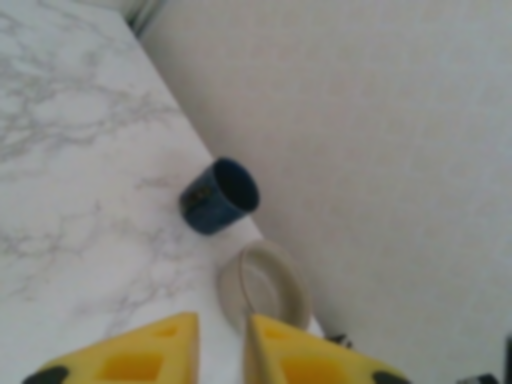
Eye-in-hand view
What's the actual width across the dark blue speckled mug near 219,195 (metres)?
0.083
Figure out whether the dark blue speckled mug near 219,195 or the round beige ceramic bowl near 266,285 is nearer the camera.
dark blue speckled mug
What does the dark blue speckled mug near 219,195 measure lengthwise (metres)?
0.117
